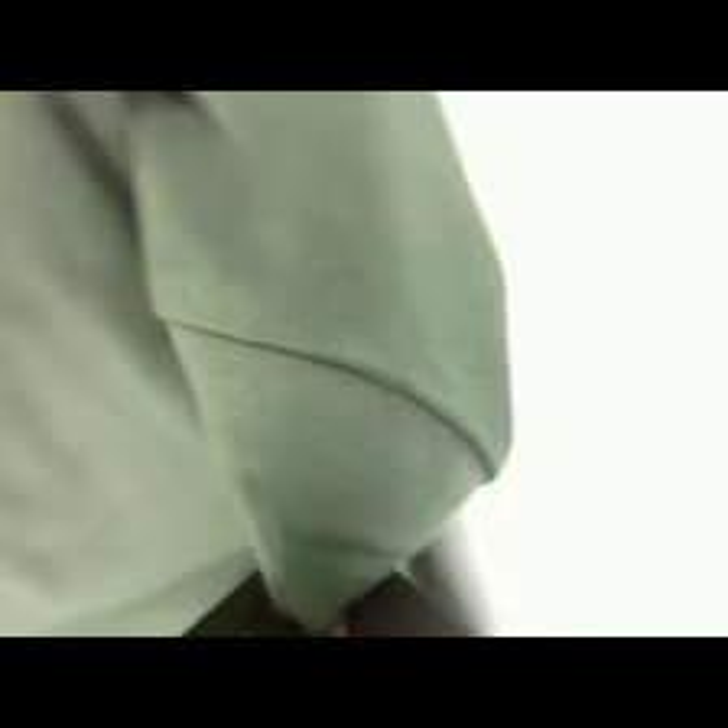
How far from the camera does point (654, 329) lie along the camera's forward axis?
18.5 cm

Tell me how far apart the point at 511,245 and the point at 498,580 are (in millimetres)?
109

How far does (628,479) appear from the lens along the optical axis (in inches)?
8.10

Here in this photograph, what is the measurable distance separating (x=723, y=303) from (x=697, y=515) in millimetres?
59

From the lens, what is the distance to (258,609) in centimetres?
14.1

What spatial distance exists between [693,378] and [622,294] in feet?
0.090

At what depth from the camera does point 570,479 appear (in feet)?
0.705

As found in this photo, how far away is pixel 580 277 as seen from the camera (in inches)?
7.44

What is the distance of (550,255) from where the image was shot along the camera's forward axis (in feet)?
0.624

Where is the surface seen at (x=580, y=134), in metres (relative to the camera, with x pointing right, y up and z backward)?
(0.061, 0.063, -0.173)

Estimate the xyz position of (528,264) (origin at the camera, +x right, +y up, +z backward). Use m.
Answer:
(0.055, 0.037, -0.195)

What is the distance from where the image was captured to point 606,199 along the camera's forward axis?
0.177 meters

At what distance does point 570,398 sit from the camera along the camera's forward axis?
205mm

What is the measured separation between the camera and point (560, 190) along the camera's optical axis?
181 mm

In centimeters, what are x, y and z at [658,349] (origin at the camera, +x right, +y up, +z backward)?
(8.6, 1.4, -18.7)

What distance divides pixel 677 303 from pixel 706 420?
0.105ft

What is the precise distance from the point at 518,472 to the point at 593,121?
3.93 inches

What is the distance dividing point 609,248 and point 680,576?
9.6cm
